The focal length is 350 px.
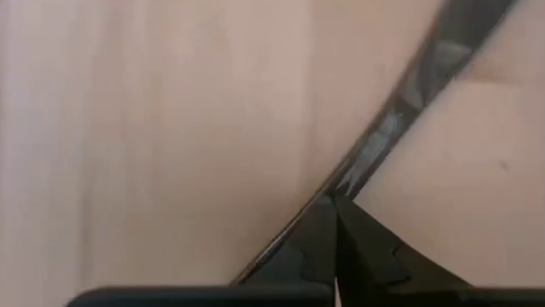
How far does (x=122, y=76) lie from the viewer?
113mm

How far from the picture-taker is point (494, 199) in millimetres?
113

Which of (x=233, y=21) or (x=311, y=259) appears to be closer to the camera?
(x=311, y=259)

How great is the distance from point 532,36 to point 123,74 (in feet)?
0.451

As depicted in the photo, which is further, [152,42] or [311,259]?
[152,42]

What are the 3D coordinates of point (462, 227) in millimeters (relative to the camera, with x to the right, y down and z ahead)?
(64, 25, 113)

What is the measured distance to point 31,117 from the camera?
0.113m

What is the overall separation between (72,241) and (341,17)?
111mm

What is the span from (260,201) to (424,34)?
0.078 metres

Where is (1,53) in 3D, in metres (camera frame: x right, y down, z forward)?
(-0.083, -0.031, 0.113)

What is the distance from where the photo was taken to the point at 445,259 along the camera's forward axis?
11.2 centimetres

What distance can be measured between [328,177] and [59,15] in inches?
3.86

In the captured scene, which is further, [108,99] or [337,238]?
[108,99]

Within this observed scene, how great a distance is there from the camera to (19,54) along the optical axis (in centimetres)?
11.3

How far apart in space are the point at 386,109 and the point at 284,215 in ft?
0.157

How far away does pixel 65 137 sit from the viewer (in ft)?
0.370

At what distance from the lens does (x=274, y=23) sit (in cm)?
11.4

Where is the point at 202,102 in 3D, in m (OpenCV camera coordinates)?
(-0.022, -0.016, 0.113)

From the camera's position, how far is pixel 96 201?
0.112 metres

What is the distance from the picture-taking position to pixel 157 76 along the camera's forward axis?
4.47 inches

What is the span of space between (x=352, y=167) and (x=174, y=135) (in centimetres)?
5.8
